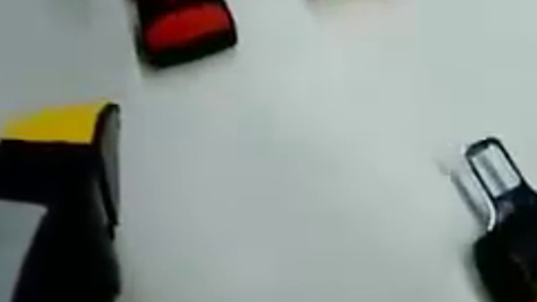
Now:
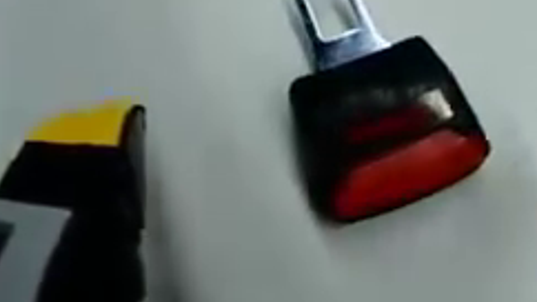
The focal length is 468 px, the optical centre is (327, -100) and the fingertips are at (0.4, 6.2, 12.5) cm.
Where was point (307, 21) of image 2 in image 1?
[480, 181]
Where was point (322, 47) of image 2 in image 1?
[495, 202]
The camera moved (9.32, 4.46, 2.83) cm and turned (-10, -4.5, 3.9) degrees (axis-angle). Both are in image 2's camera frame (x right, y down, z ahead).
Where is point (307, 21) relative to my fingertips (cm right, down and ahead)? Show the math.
Same point in image 1: (480, 181)
Lens distortion: too large to triangulate
Depth ~ 16.1 cm
Right of the camera = (x - centre x) * depth / focal length = (307 - 327) * 16.1 / 468 = -0.7 cm
Down from the camera = (y - centre y) * depth / focal length = (21 - (-100)) * 16.1 / 468 = 4.2 cm
From the fingertips = (right, down, depth) - fingertips = (-0.7, 4.2, 16.1) - (0.4, 6.2, 12.5) = (-1.1, -2.0, 3.6) cm
Is that point where the fingertips would close? no
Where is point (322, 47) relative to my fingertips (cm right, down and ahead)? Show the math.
Same point in image 1: (495, 202)
Lens distortion: too large to triangulate
Depth ~ 15.1 cm
Right of the camera ~ -0.1 cm
Down from the camera ~ 4.9 cm
From the fingertips = (right, down, depth) - fingertips = (-0.1, 4.9, 15.1) - (0.4, 6.2, 12.5) = (-0.5, -1.3, 2.6) cm
Is that point where the fingertips would close? no
